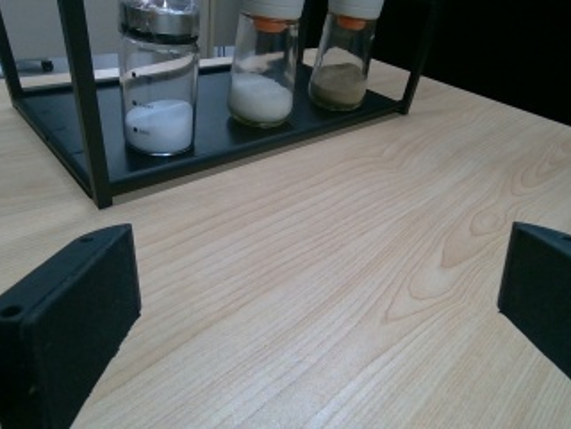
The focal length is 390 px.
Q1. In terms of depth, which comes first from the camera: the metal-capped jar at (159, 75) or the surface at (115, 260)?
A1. Looking at the metal-capped jar at (159, 75) and the surface at (115, 260), what sits nearer the lens is the surface at (115, 260).

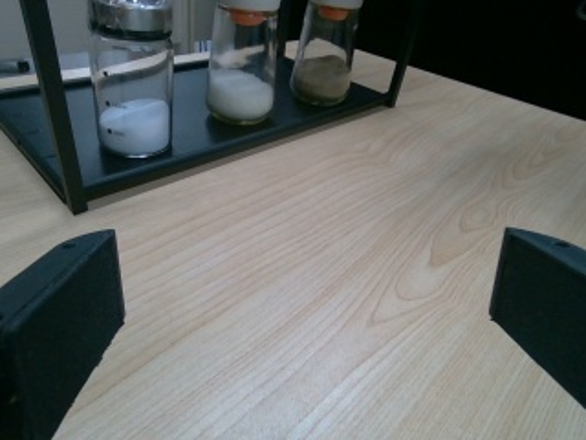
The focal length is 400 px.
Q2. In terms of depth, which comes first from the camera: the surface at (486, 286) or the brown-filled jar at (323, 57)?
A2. Looking at the surface at (486, 286) and the brown-filled jar at (323, 57), what sits nearer the lens is the surface at (486, 286).

